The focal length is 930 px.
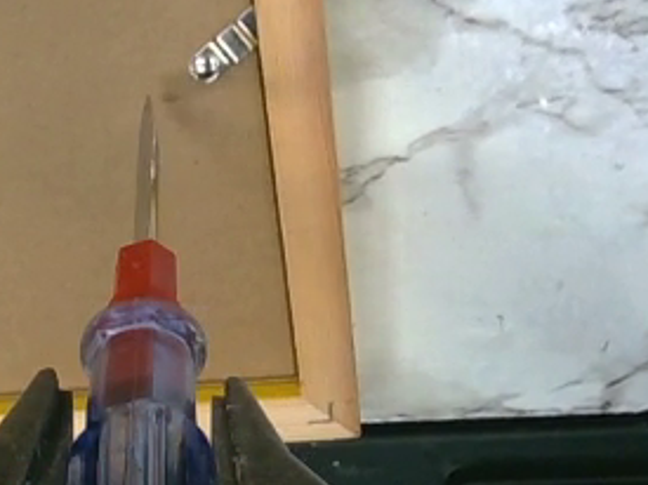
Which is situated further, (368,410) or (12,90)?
(368,410)

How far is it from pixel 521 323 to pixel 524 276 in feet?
0.047

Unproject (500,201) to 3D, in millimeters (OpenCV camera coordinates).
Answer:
(45, -10, 247)

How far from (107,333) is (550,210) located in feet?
0.465

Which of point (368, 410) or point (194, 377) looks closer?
point (194, 377)

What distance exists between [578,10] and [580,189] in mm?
45

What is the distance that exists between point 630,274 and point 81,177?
0.480ft

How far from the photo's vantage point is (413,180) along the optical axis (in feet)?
0.800

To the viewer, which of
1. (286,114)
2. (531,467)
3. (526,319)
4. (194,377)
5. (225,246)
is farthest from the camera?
(531,467)

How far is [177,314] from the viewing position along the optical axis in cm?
14.7

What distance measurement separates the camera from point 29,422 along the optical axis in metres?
0.114

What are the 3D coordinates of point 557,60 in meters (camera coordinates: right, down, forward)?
(0.055, -0.043, 0.232)

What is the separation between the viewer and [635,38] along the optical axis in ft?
0.756

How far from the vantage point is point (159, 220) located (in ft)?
0.774

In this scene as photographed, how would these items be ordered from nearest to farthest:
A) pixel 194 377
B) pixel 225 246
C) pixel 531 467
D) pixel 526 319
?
pixel 194 377 < pixel 225 246 < pixel 526 319 < pixel 531 467

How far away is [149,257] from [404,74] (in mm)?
99

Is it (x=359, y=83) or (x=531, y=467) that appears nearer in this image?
(x=359, y=83)

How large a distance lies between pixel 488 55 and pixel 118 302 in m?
0.123

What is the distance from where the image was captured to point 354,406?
0.251 meters

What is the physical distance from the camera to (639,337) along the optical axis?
265 mm

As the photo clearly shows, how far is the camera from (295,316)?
0.241 m

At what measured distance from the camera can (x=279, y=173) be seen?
22.4 cm

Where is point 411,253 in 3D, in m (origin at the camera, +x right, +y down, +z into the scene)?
(0.023, 0.003, 0.253)
